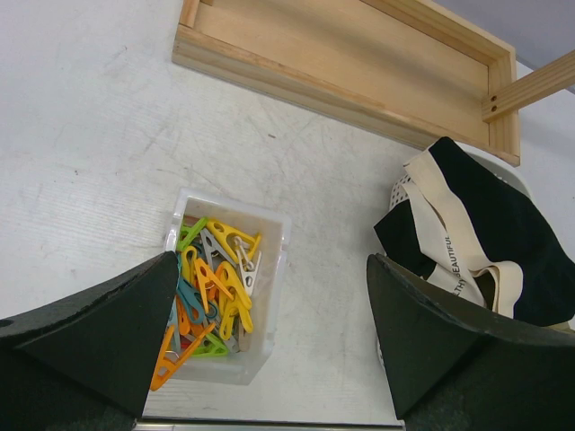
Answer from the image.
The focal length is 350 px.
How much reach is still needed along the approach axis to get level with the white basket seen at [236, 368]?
Still 2.6 cm.
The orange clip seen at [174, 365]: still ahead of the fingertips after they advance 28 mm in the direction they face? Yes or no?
No.
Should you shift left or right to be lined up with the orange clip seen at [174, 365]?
Left, no doubt.
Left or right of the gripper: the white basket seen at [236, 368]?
Looks like left.
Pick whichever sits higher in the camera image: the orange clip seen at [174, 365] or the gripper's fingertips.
In the camera image, the gripper's fingertips appear higher than the orange clip seen at [174, 365].
